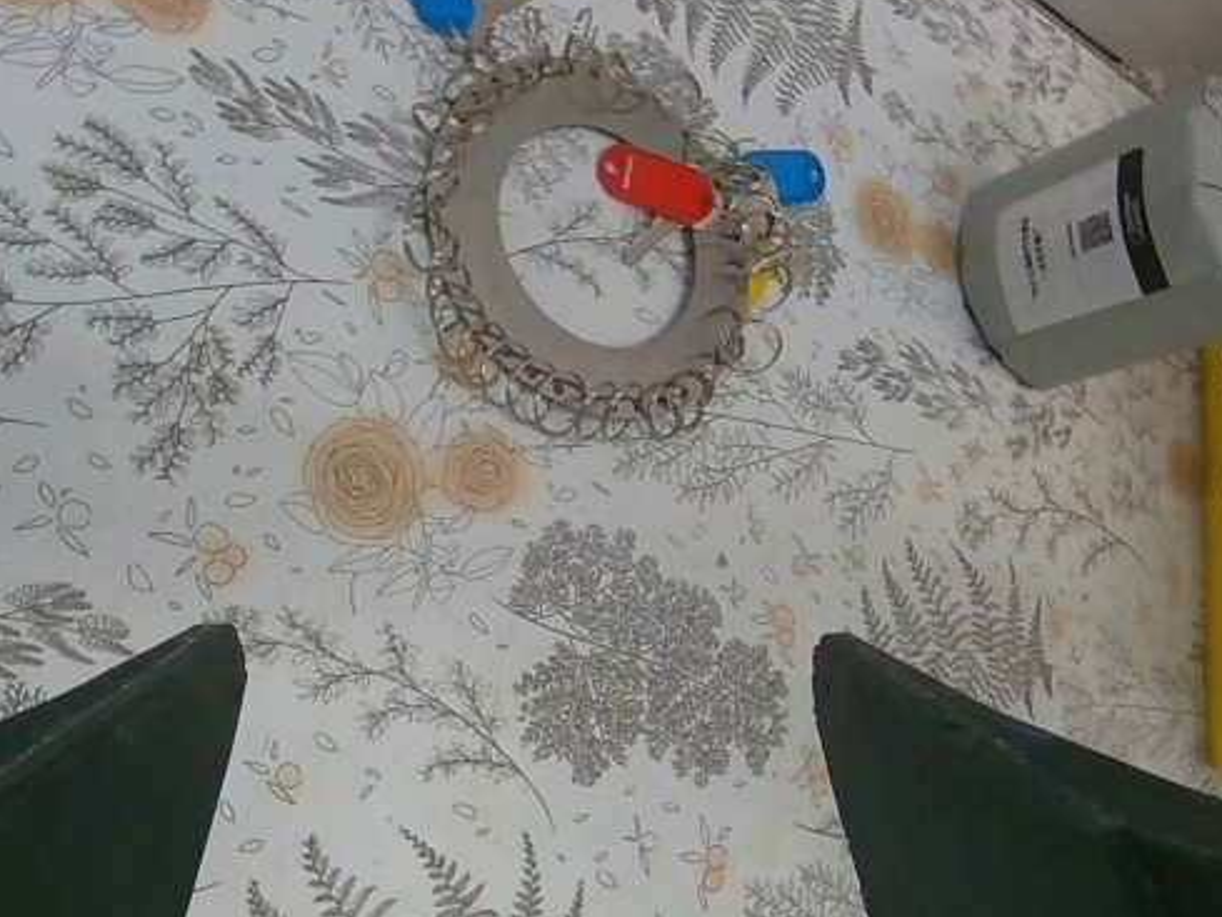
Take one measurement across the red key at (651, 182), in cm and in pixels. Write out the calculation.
Actual span ~ 4.9 cm
Edge pixels: (599, 163), (714, 205)
Apparent span = sqrt((714 - 599)**2 + (205 - 163)**2) = 122 px
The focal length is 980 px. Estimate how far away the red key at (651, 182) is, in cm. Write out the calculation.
Distance from the camera = focal length * actual span / apparent span = 980 * 4.9 / 122 = 39.4 cm
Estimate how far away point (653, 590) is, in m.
0.358
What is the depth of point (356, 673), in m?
0.298
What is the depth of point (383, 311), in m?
0.318
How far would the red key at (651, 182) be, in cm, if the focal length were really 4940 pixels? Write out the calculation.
Distance from the camera = focal length * actual span / apparent span = 4940 * 4.9 / 122 = 198.4 cm
